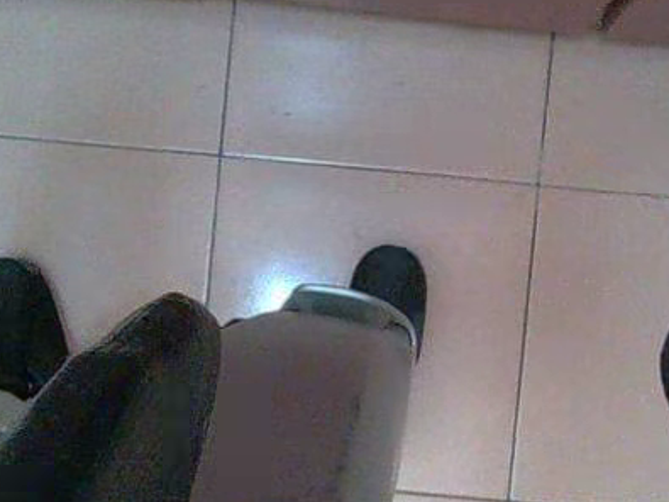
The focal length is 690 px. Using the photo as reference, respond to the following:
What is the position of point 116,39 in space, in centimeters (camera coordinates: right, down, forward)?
(-19.2, -18.5, 62.7)

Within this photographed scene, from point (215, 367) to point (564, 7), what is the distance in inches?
20.58

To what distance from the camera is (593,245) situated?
602 mm

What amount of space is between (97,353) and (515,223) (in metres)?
0.562

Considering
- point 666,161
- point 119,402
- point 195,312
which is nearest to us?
point 119,402

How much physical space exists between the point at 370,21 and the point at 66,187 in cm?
30.9

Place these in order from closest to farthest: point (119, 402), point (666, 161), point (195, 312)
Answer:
point (119, 402) → point (195, 312) → point (666, 161)

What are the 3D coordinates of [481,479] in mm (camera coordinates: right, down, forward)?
(136, 210, 611)

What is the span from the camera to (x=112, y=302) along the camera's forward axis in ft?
2.071

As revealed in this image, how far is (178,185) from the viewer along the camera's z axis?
24.69 inches

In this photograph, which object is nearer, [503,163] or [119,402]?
[119,402]

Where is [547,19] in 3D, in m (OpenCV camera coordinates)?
(0.176, -0.190, 0.563)

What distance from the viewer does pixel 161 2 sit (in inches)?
24.56

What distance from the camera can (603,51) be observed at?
60.1 centimetres

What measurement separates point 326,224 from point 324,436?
1.594ft

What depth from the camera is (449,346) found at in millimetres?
611

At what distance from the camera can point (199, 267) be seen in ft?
2.054

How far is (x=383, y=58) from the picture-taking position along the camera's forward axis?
0.614m

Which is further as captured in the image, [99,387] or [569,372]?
[569,372]

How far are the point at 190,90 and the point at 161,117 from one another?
35mm

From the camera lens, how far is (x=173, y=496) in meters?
0.082

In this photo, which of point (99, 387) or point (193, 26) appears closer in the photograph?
point (99, 387)

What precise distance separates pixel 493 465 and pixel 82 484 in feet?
1.968
